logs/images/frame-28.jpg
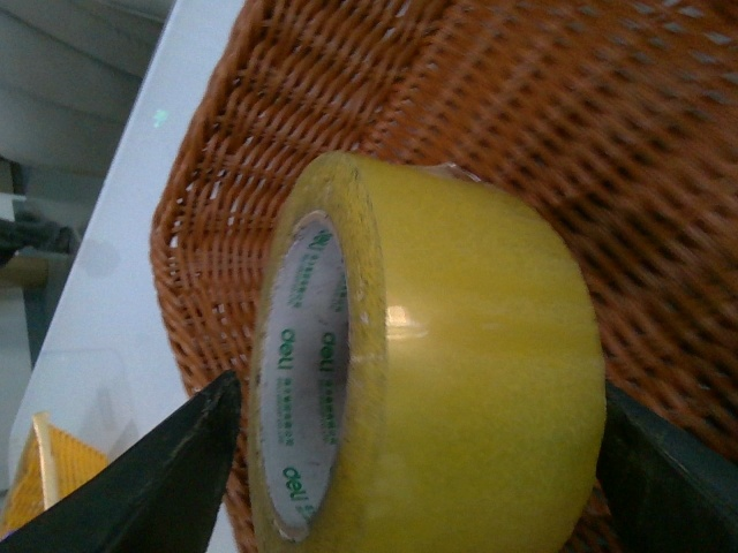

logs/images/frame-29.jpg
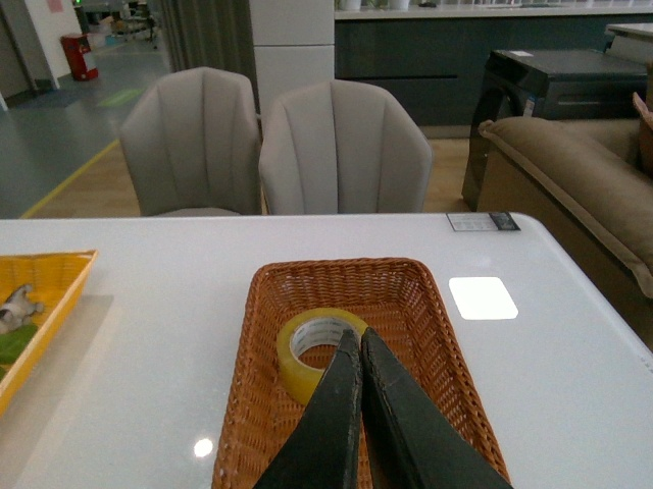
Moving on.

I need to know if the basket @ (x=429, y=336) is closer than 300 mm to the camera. No
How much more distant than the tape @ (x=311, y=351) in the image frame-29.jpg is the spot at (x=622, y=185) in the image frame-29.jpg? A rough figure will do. 531 mm
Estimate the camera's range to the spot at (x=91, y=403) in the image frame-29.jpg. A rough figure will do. 480 mm
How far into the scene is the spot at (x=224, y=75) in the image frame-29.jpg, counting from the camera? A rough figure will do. 1306 mm
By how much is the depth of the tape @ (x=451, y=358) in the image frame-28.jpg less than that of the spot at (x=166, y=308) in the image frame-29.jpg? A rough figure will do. 545 mm
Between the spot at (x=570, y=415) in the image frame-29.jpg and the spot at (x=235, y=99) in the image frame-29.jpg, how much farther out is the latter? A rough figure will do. 820 mm
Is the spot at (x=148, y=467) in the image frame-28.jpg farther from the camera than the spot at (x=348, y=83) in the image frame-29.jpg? No
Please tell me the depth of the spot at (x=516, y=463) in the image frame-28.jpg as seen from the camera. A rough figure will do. 73 mm
